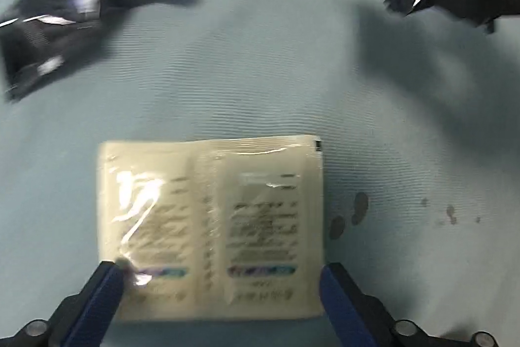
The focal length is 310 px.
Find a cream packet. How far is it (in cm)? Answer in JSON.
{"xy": [211, 226], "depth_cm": 11.6}
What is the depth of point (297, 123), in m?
0.130
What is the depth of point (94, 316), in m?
0.083
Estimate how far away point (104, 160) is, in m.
0.119
